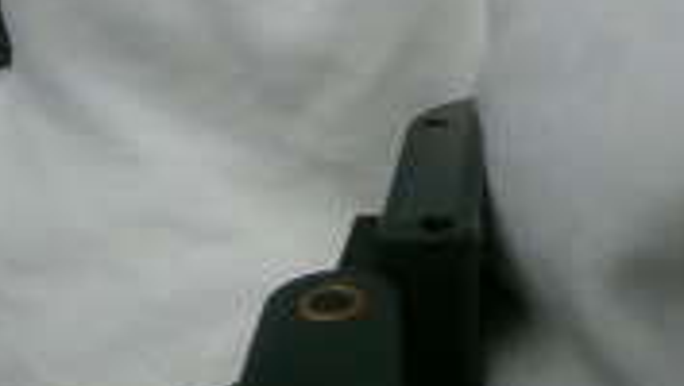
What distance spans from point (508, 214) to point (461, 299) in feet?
0.042

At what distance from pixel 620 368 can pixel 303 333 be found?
0.030m

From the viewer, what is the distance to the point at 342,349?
6.7 cm

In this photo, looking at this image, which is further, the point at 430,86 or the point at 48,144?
the point at 48,144

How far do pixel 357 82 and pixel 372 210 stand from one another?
0.020 m

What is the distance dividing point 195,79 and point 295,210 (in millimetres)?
31

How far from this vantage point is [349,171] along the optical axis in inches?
4.90

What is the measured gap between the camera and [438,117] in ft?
0.329

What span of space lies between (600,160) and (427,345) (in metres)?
0.024

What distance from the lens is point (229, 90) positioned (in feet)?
0.431

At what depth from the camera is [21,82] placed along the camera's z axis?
16.7 centimetres

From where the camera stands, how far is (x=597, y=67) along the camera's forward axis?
0.261ft

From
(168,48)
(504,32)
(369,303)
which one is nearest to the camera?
(369,303)

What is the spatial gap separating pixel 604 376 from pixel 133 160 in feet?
0.321

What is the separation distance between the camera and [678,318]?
0.243 feet

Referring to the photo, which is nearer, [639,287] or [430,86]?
[639,287]

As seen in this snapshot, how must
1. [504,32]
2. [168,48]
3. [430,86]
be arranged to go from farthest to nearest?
[168,48]
[430,86]
[504,32]

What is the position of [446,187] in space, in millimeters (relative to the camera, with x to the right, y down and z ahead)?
(11, -1, 84)

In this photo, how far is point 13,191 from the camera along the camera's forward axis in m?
0.161

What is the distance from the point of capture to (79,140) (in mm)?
157

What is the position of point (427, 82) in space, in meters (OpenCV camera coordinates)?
(0.012, -0.015, 0.113)

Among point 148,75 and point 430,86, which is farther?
point 148,75

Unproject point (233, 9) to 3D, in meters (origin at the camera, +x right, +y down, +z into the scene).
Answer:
(-0.017, -0.029, 0.136)
